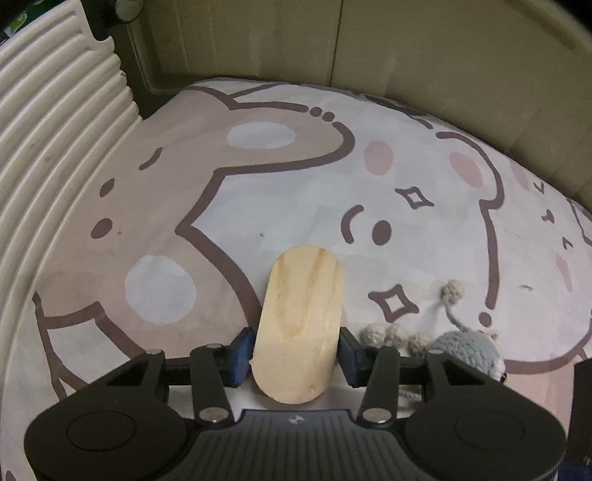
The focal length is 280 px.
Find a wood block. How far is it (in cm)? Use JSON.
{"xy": [292, 363], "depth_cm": 12.2}
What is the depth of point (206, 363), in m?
0.083
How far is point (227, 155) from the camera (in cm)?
23.0
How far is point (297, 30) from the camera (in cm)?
21.5
